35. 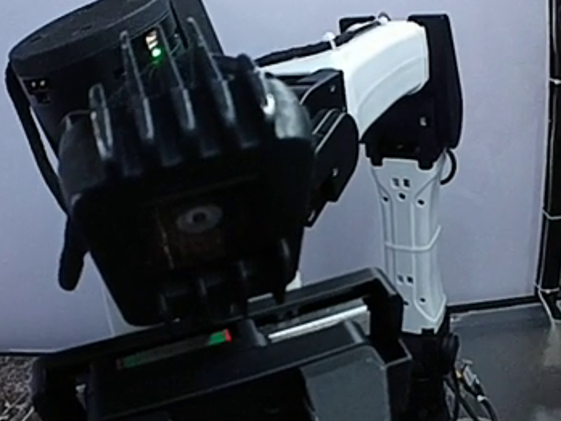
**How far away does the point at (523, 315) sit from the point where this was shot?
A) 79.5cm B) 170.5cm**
A

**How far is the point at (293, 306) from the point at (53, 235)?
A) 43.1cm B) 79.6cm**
B

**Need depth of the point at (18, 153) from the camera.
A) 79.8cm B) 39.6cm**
A

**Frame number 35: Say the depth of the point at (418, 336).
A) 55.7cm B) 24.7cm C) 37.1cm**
A

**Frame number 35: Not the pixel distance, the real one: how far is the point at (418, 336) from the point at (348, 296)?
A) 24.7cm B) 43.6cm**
B

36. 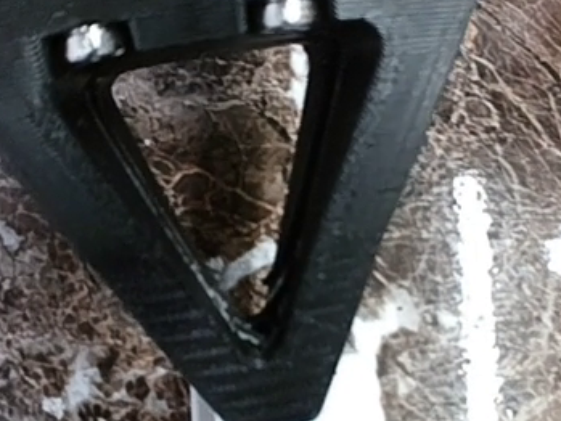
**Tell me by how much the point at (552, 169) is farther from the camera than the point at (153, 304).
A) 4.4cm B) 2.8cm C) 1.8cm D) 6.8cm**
D

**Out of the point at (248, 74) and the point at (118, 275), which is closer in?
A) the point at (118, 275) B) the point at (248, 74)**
A

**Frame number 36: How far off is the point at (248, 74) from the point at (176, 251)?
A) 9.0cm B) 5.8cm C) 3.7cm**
A

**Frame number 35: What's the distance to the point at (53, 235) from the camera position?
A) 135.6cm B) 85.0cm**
B

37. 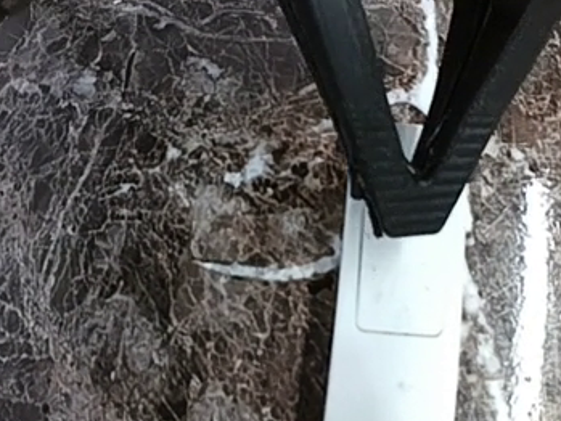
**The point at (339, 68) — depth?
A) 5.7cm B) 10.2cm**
B

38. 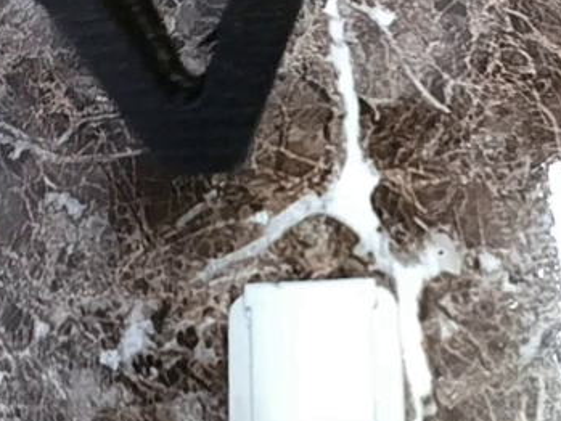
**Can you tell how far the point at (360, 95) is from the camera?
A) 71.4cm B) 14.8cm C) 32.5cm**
B

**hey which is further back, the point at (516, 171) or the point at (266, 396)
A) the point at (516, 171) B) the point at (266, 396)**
A

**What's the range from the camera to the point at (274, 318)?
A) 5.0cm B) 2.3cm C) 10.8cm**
C

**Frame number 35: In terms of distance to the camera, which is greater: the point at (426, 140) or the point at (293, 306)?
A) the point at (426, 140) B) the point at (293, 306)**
A

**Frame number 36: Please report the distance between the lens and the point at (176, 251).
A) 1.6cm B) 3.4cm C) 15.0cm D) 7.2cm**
D

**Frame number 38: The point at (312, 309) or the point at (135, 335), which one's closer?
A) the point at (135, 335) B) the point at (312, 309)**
B

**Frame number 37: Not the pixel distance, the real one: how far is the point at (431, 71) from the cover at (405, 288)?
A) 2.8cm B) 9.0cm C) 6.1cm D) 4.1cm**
B

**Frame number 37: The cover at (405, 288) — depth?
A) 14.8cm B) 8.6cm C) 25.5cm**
A

